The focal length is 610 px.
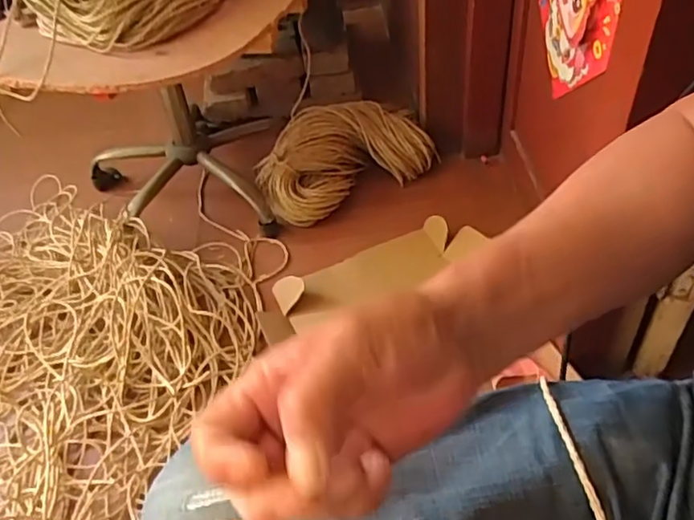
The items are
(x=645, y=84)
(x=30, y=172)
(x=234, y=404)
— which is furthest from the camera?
(x=30, y=172)

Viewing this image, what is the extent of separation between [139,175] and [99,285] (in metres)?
0.382

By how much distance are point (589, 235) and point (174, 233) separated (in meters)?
1.058

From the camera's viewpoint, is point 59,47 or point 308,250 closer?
point 59,47

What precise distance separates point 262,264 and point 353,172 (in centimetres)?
27.7

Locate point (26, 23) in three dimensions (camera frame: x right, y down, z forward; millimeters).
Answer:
(-537, -396, 1018)

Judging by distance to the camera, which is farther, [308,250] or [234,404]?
[308,250]

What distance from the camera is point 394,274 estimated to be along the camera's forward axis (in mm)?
1112

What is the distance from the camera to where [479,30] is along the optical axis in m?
1.131

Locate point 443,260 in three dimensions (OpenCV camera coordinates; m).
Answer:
(0.175, 0.001, 1.102)

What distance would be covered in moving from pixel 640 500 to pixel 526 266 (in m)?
0.153

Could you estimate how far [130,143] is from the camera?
1420mm

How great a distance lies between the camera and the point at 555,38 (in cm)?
92.1

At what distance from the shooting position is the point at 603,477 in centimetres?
34.5

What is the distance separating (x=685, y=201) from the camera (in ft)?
1.198

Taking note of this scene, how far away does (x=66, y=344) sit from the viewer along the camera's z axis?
969 mm

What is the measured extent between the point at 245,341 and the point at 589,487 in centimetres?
74.2

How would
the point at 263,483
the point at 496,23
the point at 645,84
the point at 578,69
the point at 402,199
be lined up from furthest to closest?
1. the point at 402,199
2. the point at 496,23
3. the point at 578,69
4. the point at 645,84
5. the point at 263,483

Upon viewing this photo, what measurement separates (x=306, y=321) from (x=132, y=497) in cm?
37.0

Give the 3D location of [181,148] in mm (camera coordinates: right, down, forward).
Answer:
(-325, -218, 1192)

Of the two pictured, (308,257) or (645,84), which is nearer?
(645,84)

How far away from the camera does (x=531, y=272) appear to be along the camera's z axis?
0.320 meters

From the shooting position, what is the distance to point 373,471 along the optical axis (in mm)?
274
